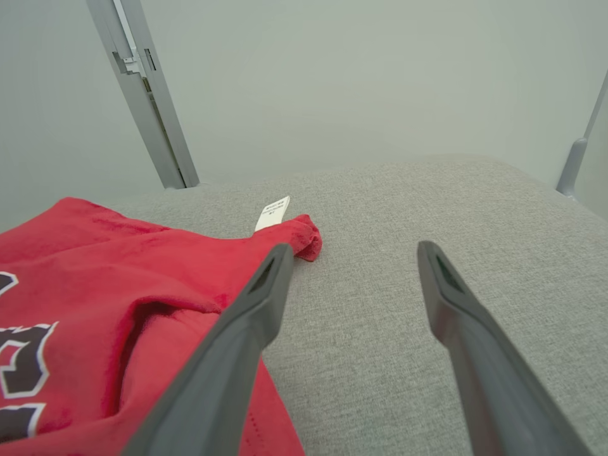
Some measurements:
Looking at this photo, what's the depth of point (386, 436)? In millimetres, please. about 145mm
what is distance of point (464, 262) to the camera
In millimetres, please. about 227mm
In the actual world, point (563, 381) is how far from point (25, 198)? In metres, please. about 0.911m
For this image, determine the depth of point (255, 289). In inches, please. about 3.5in
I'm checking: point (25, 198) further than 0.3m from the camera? yes
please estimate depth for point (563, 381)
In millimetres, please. about 149mm
